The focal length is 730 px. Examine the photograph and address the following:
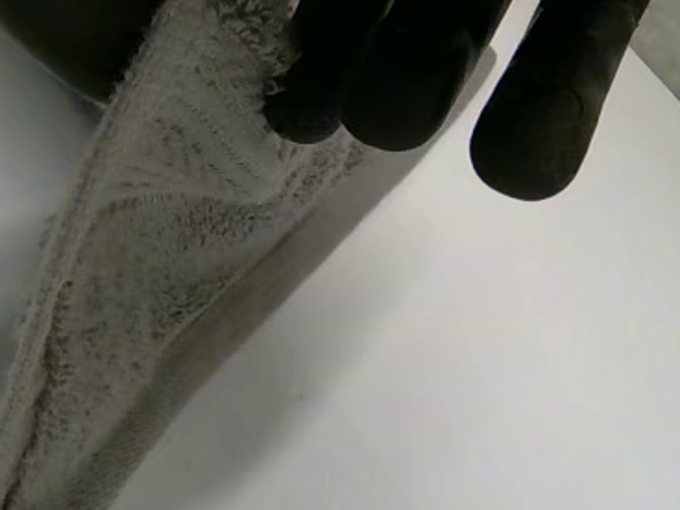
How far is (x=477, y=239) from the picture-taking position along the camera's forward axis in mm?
355

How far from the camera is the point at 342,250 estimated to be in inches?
11.81

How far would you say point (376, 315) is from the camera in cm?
29.6

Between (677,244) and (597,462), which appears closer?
(597,462)

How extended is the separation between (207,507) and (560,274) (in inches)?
9.02

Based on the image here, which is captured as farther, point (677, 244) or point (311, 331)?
point (677, 244)

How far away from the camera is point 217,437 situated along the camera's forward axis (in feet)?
0.78

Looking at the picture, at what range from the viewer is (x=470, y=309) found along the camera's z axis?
1.081ft

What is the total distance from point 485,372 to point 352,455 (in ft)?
0.27

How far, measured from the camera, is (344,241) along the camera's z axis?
30.2 centimetres

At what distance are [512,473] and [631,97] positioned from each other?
0.37 meters

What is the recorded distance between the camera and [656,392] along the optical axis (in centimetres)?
38.3

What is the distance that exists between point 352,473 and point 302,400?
30mm

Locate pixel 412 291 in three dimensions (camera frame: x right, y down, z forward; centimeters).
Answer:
(3.1, 1.5, 31.4)

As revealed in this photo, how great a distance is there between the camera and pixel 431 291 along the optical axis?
32.0 centimetres

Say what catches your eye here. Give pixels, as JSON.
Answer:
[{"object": "similar grey strip", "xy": [165, 252]}]

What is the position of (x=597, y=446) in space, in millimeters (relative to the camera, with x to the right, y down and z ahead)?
(114, 85, 338)
